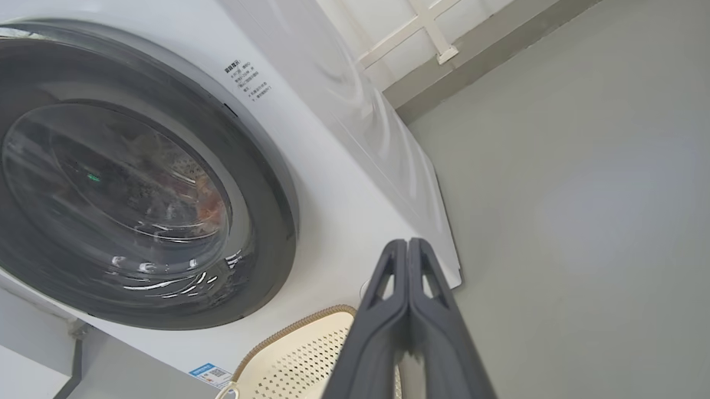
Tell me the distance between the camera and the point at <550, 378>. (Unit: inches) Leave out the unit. 17.9
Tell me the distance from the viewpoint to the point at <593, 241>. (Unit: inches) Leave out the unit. 21.1
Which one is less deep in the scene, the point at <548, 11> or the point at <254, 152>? point at <254, 152>
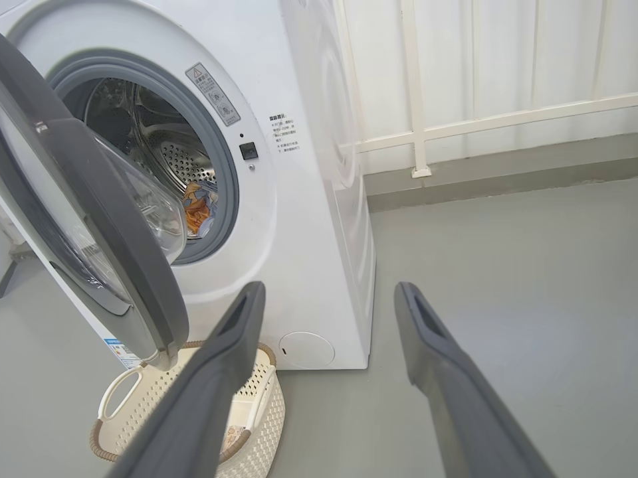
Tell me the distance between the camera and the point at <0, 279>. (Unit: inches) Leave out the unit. 56.9
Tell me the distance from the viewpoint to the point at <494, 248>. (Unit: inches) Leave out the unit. 34.7
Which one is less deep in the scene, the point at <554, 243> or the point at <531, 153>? point at <554, 243>
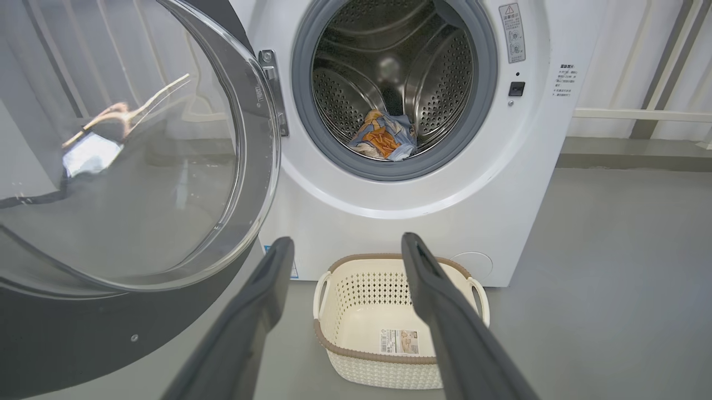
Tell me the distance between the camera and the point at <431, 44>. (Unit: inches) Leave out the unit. 27.7
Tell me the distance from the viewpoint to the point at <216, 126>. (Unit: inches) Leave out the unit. 12.9
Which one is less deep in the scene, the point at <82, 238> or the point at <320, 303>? point at <82, 238>
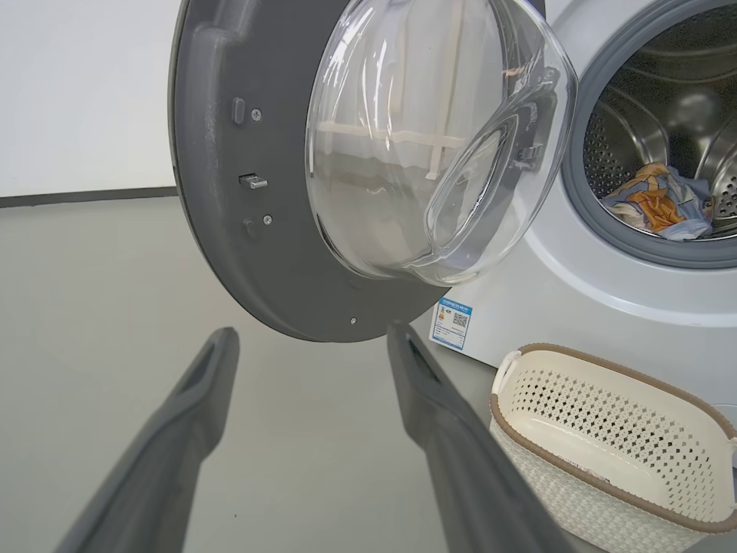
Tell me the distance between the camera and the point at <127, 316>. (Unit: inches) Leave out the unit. 32.0
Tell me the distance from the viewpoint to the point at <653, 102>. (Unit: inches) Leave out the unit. 29.6
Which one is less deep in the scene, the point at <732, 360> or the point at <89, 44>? point at <732, 360>
